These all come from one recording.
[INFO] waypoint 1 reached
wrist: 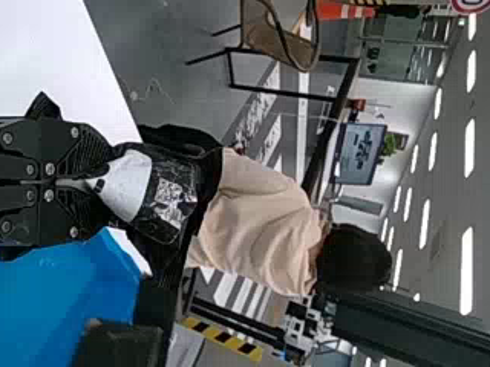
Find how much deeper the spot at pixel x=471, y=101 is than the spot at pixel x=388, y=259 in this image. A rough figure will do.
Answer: 534 cm.
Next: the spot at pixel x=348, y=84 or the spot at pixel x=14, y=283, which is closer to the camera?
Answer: The spot at pixel x=14, y=283.
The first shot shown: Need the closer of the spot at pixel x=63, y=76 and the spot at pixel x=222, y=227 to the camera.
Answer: The spot at pixel x=63, y=76.
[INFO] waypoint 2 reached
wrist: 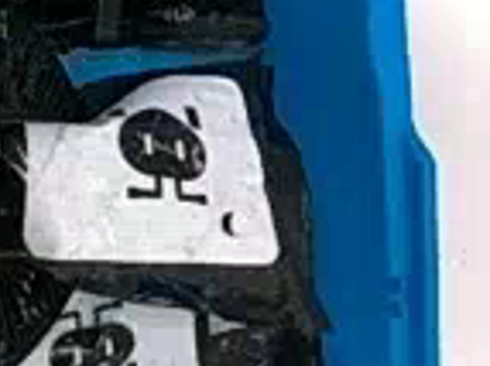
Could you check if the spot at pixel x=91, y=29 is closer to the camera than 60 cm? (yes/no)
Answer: Yes.
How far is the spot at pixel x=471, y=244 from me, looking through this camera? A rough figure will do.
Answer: 36 cm.
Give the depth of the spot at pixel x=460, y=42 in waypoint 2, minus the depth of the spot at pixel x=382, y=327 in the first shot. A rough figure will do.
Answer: -144 cm.
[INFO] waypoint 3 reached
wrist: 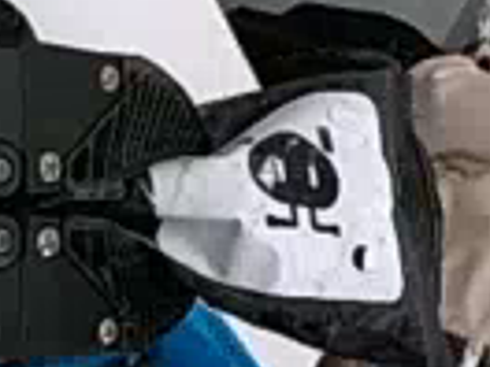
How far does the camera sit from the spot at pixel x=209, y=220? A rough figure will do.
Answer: 17 cm.
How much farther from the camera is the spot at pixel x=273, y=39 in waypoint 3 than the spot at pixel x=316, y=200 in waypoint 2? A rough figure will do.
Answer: 110 cm.
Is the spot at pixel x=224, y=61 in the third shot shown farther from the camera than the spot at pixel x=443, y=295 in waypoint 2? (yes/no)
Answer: Yes.
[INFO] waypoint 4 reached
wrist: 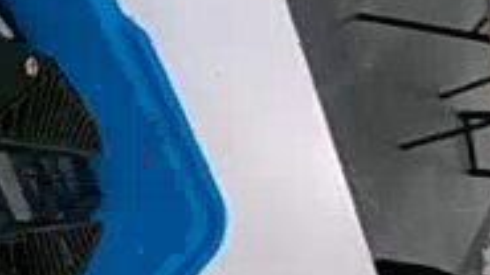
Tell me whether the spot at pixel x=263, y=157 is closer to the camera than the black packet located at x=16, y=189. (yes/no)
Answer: No.
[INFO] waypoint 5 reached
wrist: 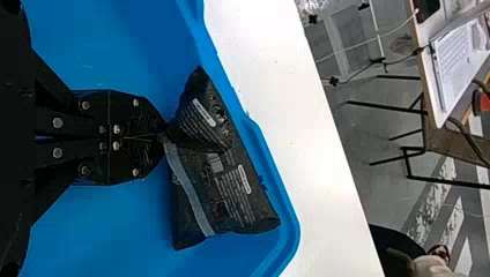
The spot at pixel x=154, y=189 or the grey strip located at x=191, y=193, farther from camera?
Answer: The spot at pixel x=154, y=189.
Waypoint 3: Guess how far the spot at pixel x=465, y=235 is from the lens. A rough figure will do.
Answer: 104 cm.
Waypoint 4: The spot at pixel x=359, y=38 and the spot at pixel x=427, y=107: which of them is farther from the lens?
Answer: The spot at pixel x=427, y=107.
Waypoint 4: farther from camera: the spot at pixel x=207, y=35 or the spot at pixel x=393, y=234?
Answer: The spot at pixel x=393, y=234.
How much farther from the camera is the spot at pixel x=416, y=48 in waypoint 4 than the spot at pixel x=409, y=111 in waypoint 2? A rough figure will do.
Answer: 196 cm.
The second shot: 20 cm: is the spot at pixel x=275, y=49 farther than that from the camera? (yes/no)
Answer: Yes.
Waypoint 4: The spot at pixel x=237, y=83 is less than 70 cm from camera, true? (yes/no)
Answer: Yes.
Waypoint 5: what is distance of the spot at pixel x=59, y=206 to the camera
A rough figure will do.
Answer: 17 cm.
